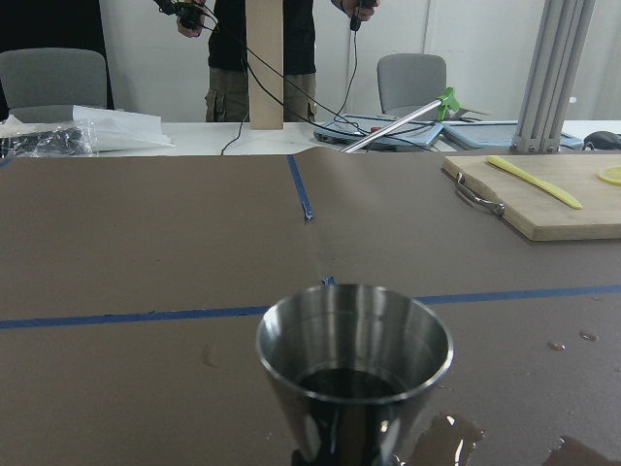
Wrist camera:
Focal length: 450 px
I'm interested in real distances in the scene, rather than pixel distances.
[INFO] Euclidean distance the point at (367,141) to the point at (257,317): 760 mm
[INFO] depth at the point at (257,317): 328 mm
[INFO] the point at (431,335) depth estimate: 190 mm
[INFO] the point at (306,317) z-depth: 202 mm
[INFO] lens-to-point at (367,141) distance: 1018 mm
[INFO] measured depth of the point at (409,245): 436 mm
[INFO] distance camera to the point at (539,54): 656 mm
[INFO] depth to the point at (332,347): 204 mm
